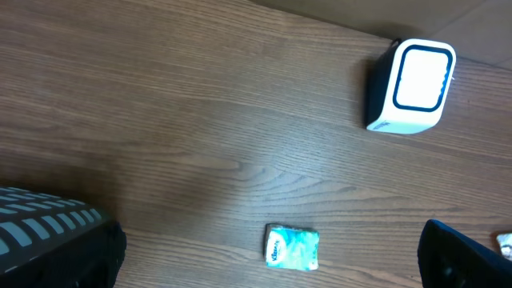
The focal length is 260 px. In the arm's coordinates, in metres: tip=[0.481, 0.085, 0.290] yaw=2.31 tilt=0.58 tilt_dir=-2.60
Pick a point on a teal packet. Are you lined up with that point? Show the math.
Teal packet: at (292, 242)
Going straight down, the gripper lands at: (230, 188)
Error right in the picture ≈ 0.087 m
Error up in the picture ≈ -0.072 m
Picture right, in the arm's axes = (cos(yaw), sin(yaw)) = (cos(2.31), sin(2.31)) = (-0.674, 0.739)
Picture up, in the arm's axes = (-sin(yaw), cos(yaw)) = (-0.739, -0.674)
Move = error right · picture right + error up · picture up = 0.087 · (-0.674, 0.739) + (-0.072) · (-0.739, -0.674) = (-0.005, 0.113) m
New position = tip + move = (0.481, 0.085) + (-0.005, 0.113) = (0.476, 0.198) m
Length of the move = √((-0.005)² + 0.113²) = 0.113 m
Lined up (within 0.02 m)? 0.113 ≥ 0.02, so no
